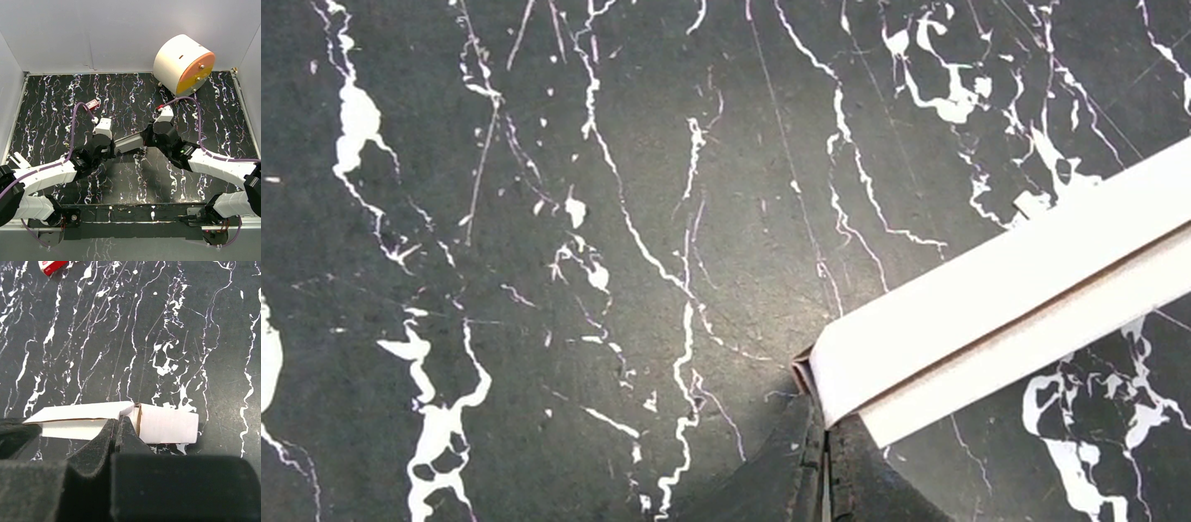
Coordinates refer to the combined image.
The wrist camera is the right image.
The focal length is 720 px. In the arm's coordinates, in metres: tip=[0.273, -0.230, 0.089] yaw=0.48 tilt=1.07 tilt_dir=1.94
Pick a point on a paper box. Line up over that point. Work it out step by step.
Paper box: pixel (1125, 245)
Where the gripper would land: (779, 435)
Gap right in the picture ≈ 0.059 m
Gap up in the picture ≈ 0.035 m
Picture right, in the arm's axes = (cos(yaw), sin(yaw)) = (cos(0.48), sin(0.48)) = (0.887, 0.462)
Picture up, in the arm's axes = (-sin(yaw), cos(yaw)) = (-0.462, 0.887)
Move = gap right × picture right + gap up × picture up = 0.059 × (0.887, 0.462) + 0.035 × (-0.462, 0.887) = (0.036, 0.058) m
New position = tip + move = (0.273, -0.230) + (0.036, 0.058) = (0.309, -0.172) m
Length of the move = √(0.036² + 0.058²) = 0.068 m
Already lined up (within 0.02 m)? 0.068 ≥ 0.02, so no
